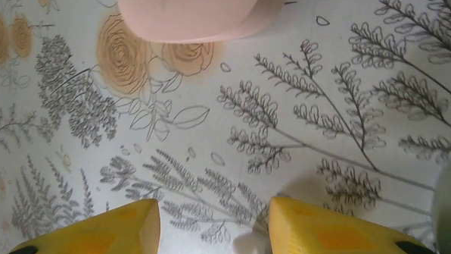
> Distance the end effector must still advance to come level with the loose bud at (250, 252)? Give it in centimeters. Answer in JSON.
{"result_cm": 1.0}
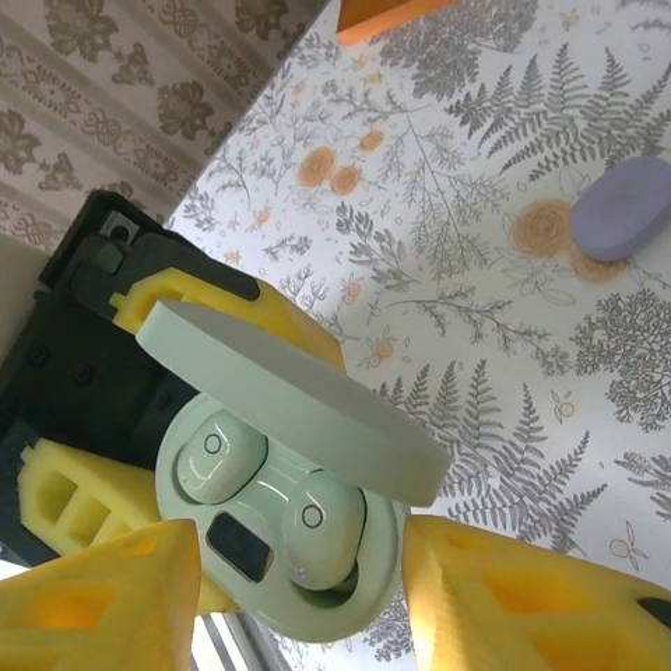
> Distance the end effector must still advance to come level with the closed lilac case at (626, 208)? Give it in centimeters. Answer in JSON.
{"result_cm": 22.4}
